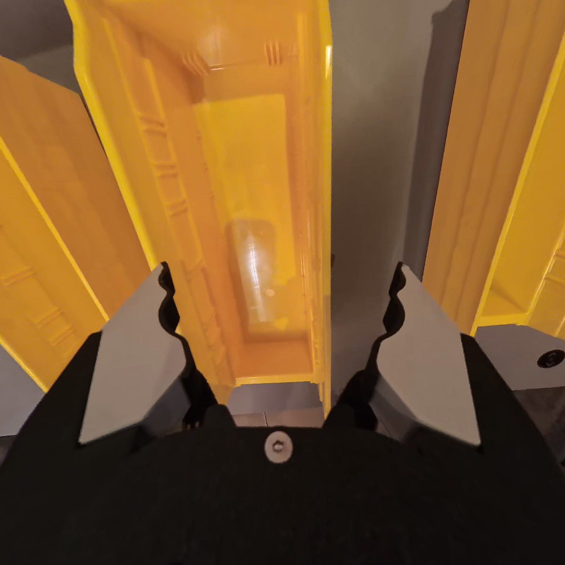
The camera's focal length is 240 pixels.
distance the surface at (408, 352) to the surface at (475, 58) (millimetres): 229
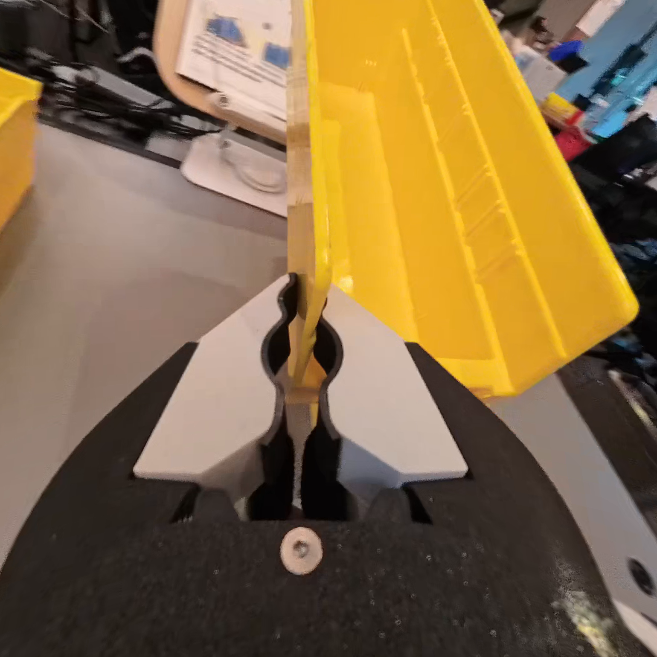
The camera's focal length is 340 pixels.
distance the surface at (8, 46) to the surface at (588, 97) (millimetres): 6638
